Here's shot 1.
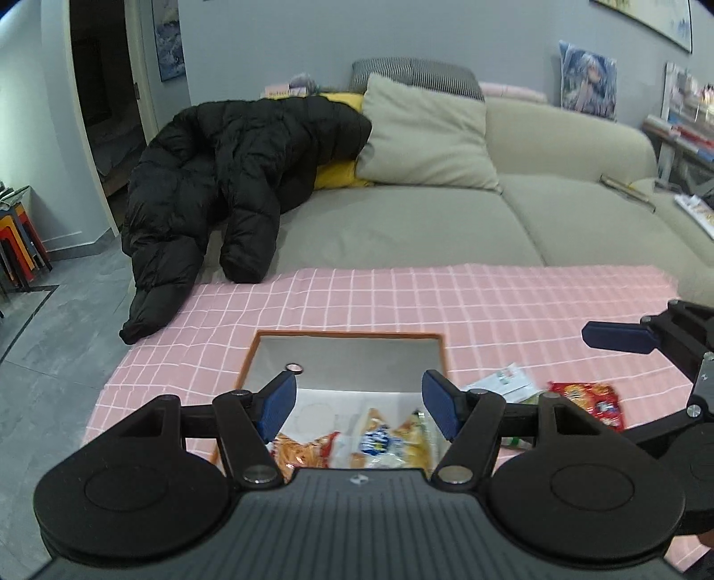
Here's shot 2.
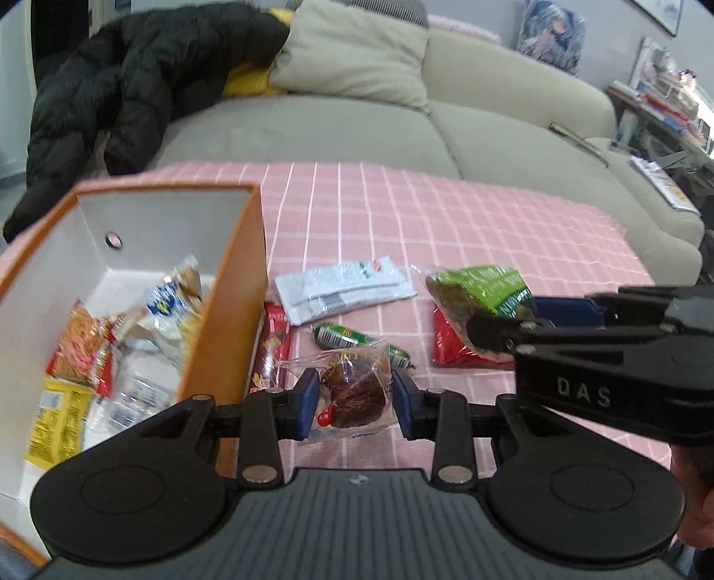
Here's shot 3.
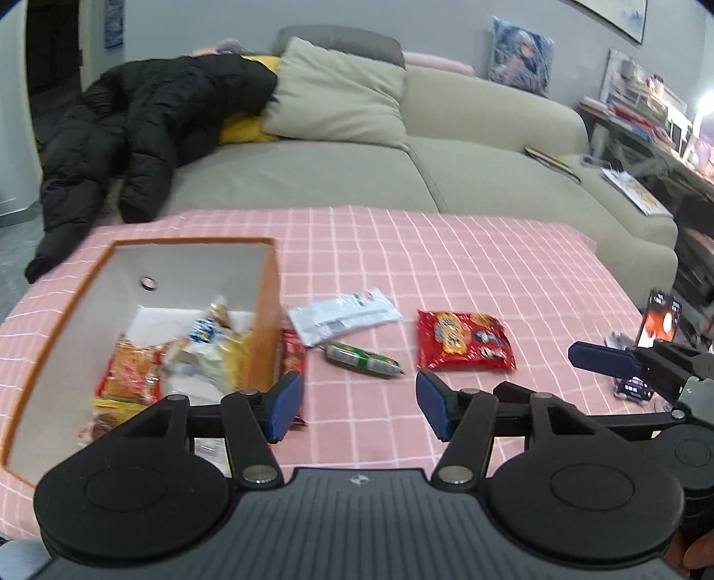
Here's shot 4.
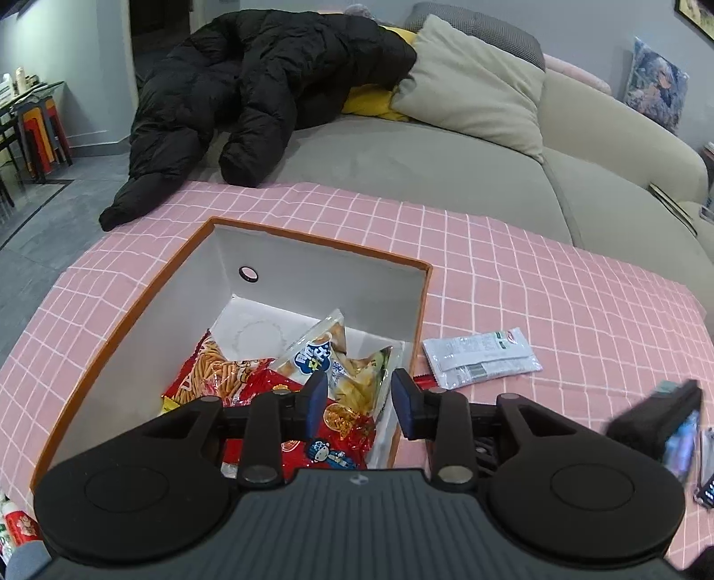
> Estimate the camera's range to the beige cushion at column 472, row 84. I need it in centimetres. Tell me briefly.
I'd estimate 73 centimeters.
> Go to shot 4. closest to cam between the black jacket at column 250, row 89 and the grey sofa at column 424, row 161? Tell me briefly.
The black jacket is the nearer one.
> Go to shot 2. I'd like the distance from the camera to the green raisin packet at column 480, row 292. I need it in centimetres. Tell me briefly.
Close to 17 centimeters.
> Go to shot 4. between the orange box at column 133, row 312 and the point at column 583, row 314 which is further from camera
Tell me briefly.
The point at column 583, row 314, it's more distant.
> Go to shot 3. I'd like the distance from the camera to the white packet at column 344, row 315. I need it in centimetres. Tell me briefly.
About 41 centimeters.
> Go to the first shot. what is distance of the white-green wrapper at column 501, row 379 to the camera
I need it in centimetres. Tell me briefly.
That's 42 centimeters.
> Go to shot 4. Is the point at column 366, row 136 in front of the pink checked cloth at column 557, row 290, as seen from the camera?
no
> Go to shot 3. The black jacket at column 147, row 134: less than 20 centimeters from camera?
no
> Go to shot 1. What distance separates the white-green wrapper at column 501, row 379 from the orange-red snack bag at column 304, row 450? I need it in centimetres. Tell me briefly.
28 centimeters
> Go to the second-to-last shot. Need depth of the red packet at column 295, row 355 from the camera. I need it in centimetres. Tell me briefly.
Close to 36 centimeters.
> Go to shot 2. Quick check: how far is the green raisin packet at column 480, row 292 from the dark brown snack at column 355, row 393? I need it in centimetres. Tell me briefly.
Best guess: 8 centimeters.
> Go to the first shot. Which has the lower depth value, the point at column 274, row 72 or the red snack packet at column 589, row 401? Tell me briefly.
The nearer one is the red snack packet at column 589, row 401.
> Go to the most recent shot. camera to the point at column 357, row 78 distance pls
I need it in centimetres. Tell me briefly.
The camera is 67 centimeters from the point at column 357, row 78.
